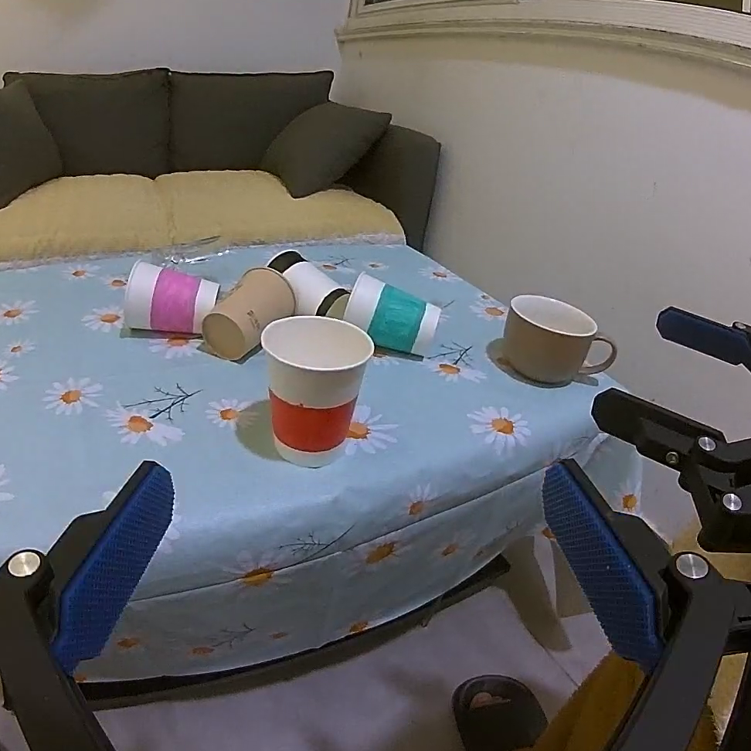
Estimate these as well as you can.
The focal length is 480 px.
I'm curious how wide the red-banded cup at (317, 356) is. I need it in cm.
Roughly 5.9 cm
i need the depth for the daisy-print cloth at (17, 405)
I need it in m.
Roughly 0.325 m
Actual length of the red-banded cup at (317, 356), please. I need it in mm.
Roughly 105 mm
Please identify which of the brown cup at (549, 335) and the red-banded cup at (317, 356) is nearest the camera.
The red-banded cup
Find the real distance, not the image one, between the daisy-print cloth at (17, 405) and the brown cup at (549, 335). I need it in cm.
Roughly 49.7 cm
